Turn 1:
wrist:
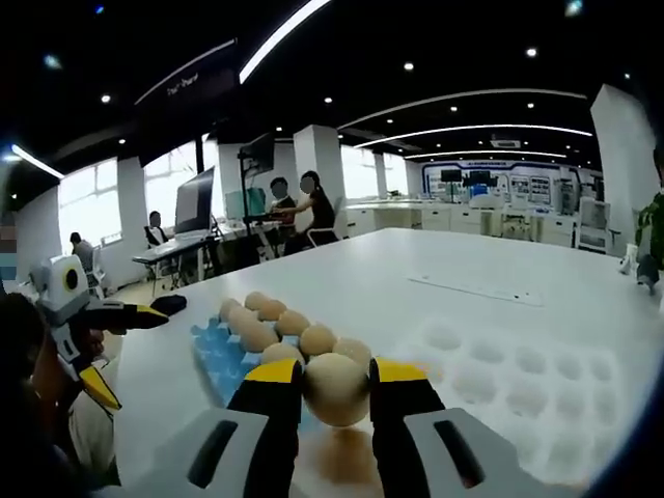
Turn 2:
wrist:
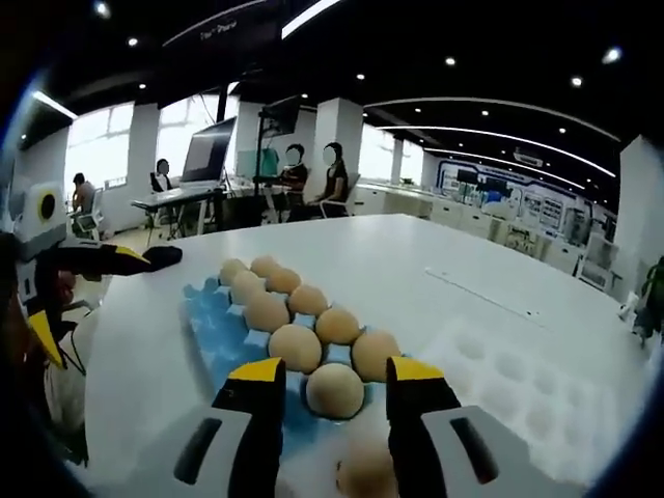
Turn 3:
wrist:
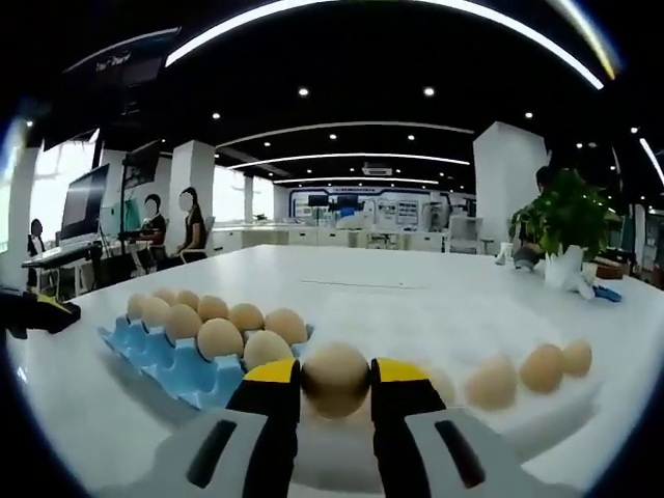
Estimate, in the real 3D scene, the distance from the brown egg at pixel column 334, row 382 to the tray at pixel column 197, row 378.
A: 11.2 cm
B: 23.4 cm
A
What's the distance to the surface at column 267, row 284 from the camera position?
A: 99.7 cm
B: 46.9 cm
B
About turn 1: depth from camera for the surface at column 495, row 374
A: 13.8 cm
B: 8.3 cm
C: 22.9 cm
A
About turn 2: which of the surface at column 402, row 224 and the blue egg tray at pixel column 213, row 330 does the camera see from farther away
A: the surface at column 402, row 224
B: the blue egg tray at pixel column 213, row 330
A
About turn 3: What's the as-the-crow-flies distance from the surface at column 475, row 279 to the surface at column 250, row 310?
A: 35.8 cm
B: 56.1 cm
B
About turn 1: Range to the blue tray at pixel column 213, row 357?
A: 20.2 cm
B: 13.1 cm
A
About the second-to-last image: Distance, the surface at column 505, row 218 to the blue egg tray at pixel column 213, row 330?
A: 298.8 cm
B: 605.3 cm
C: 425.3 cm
A
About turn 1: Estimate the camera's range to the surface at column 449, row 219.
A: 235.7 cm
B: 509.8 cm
A
